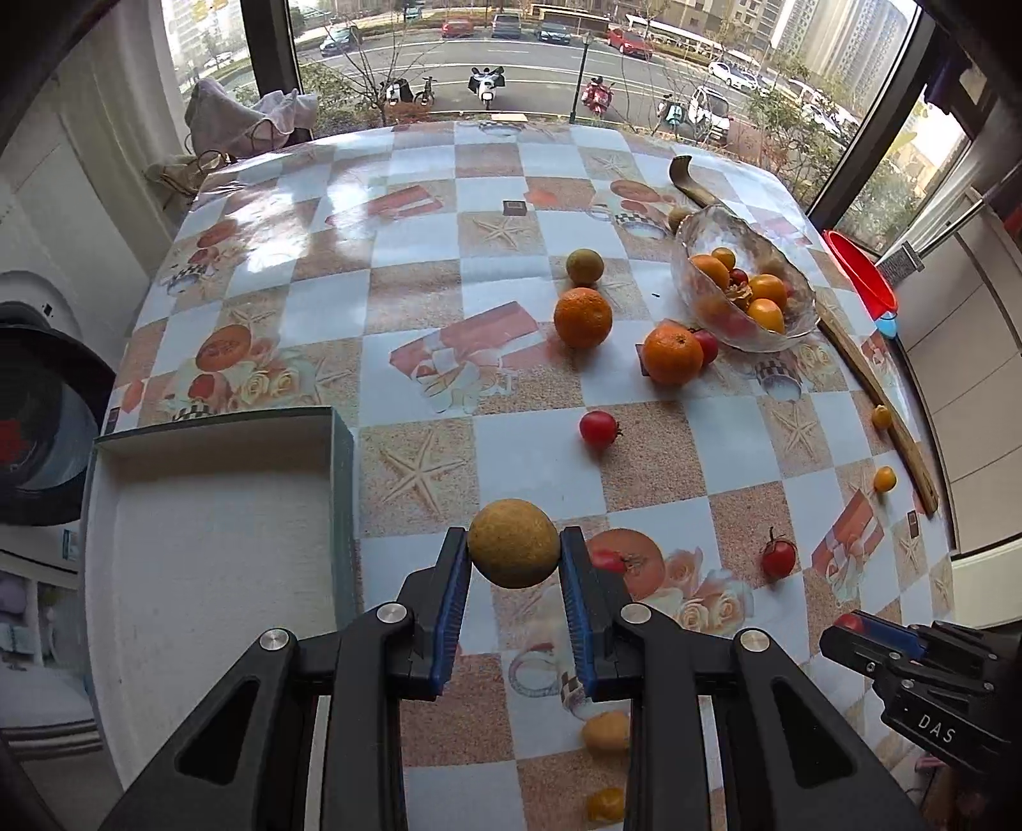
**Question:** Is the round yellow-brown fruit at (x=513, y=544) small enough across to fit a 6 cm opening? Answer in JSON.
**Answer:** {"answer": true}

